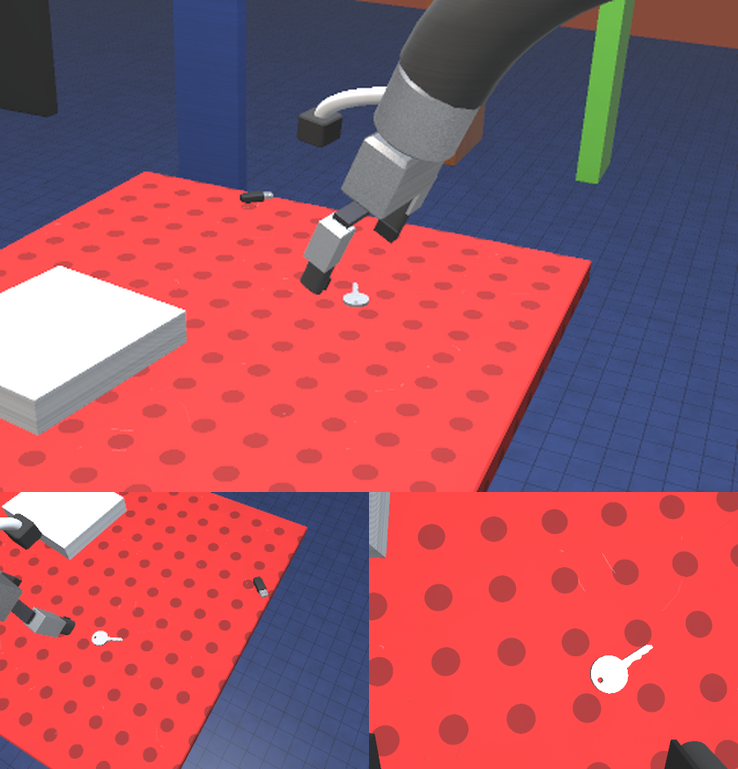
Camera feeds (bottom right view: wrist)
The spot at 429,749 — depth?
[A] 83 mm
[B] 165 mm
[C] 329 mm
[D] 41 mm
-> [B] 165 mm
How far does the spot at 449,509 lie from the point of view of this shot?
[A] 188 mm
[B] 278 mm
-> [A] 188 mm
Depth of the key seen at 614,670 from the viewer?
[A] 188 mm
[B] 106 mm
[C] 332 mm
-> [A] 188 mm
Could you check if the spot at 634,725 is closer to the camera than 300 mm?
[A] No
[B] Yes
-> [B] Yes
Work out how far the spot at 611,543 is from the camera's viewpoint.
[A] 204 mm
[B] 104 mm
[C] 402 mm
-> [A] 204 mm
Camera distance of the spot at 608,568?
[A] 201 mm
[B] 345 mm
-> [A] 201 mm
i need the depth for the spot at 628,498
[A] 450 mm
[B] 211 mm
-> [B] 211 mm
Give the depth of the spot at 388,500 relative to the camera.
[A] 100 mm
[B] 319 mm
[C] 179 mm
-> [C] 179 mm
